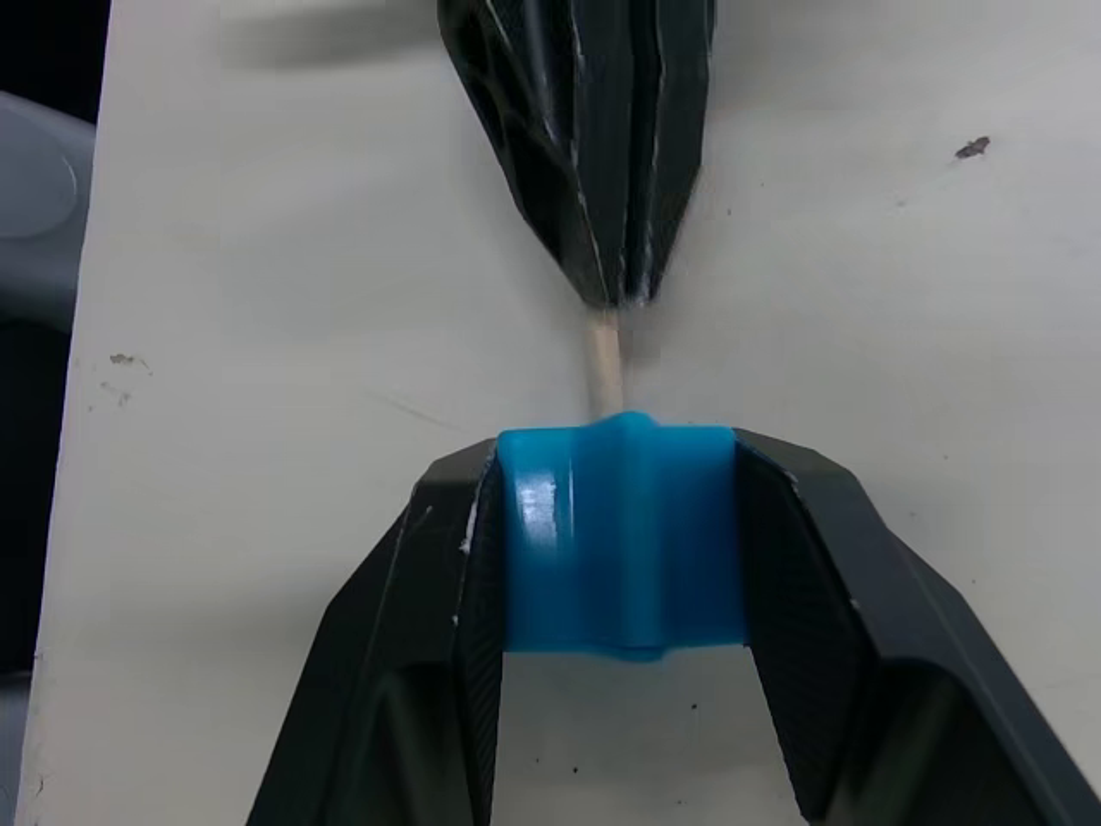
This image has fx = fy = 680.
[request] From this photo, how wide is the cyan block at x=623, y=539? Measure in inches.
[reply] 1.1 in
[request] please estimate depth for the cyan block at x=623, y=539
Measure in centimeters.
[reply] 8.0 cm
